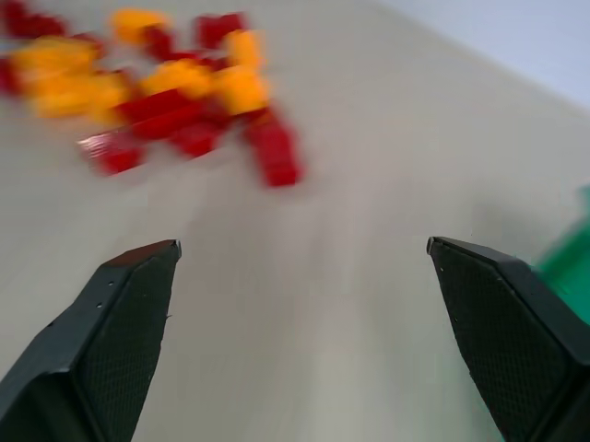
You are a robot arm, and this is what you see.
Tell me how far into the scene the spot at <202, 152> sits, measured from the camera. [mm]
about 278 millimeters

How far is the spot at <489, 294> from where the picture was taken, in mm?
about 74 millimeters

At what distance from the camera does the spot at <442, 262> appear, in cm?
about 9.7 centimeters

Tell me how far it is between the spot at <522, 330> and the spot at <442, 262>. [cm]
about 3.4 centimeters

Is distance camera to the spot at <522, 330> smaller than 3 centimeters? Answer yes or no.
no

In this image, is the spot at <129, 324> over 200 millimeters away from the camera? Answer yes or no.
no

